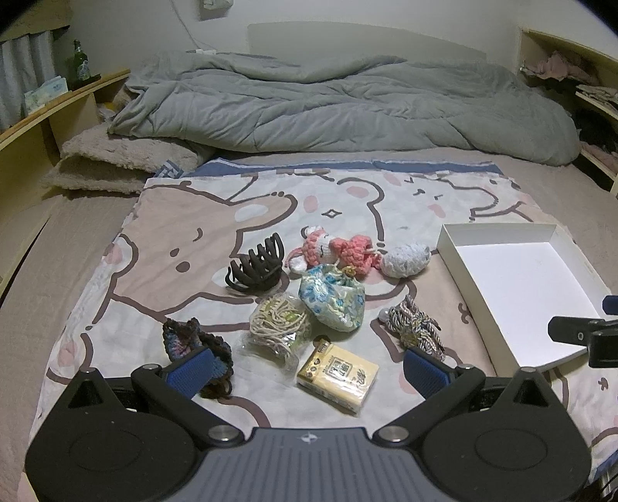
<question>Please provide the camera-relative position of the yellow packet as an (x, y, z) triple in cm, using the convention x right, y down, z forward.</question>
<answer>(2.9, 9.6, 29.1)</answer>
<question>Give the 3D coordinates of the blue-and-white floral pouch relative to the camera origin, in cm, with the axis convention x right, y down, z forward.</question>
<answer>(2.9, 1.6, 32.9)</answer>
